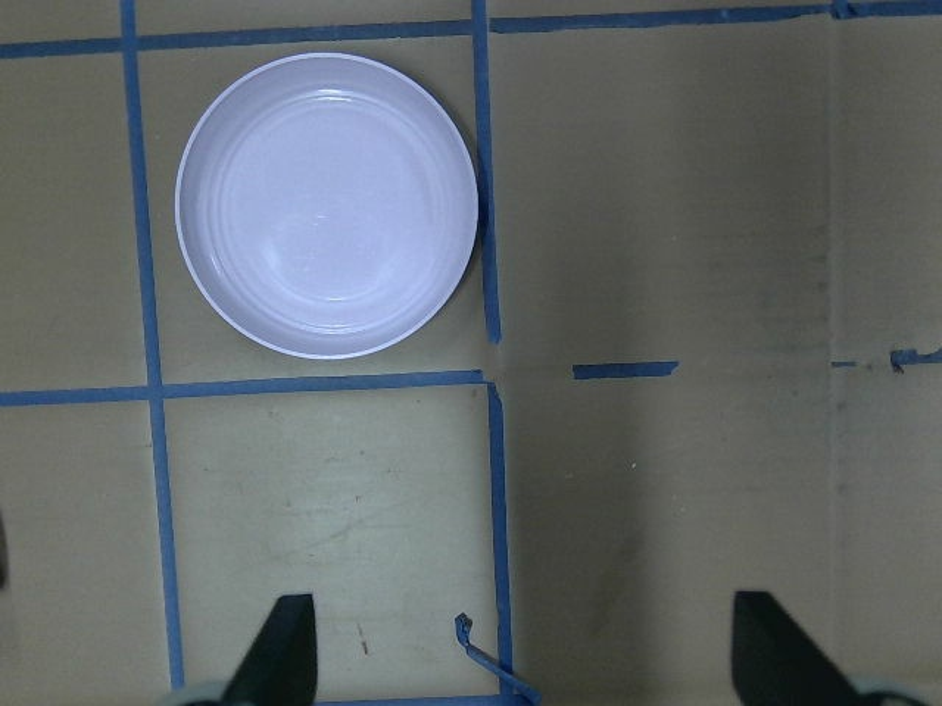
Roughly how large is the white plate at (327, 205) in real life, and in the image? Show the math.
True span: about 20.1 cm
Edges: (326, 53), (326, 359)
Span in pixels = 359 - 53 = 306 px
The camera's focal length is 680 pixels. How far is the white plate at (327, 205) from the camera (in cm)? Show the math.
Distance = focal length * true span / span in pixels = 680 * 20.1 / 306 = 44.7 cm
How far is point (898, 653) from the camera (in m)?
0.495
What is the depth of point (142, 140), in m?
0.470
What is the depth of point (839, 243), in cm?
47.2
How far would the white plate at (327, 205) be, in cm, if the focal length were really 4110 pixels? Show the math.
Distance = focal length * true span / span in pixels = 4110 * 20.1 / 306 = 270.0 cm
